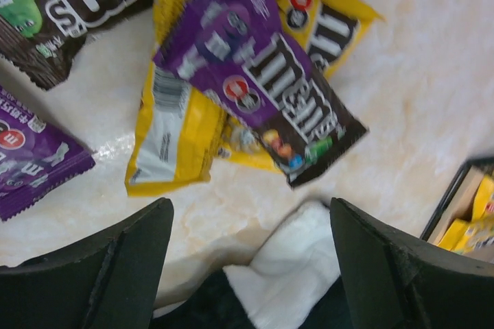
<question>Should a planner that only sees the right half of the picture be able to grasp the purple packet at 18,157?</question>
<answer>no</answer>
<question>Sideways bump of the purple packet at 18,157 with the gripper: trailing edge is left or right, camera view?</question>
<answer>right</answer>
